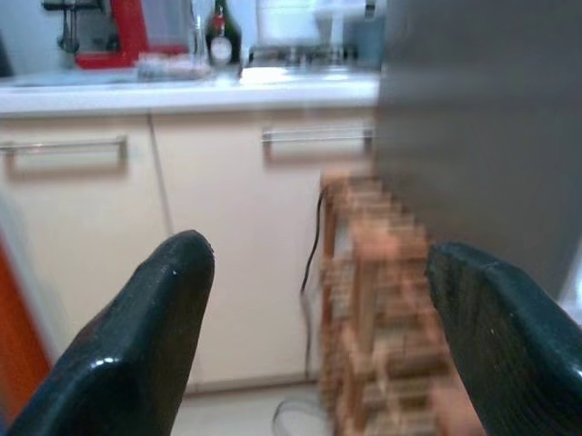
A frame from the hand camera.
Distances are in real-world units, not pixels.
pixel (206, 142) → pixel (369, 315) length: 396 millimeters
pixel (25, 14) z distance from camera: 966 millimeters
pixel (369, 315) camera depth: 505 millimeters
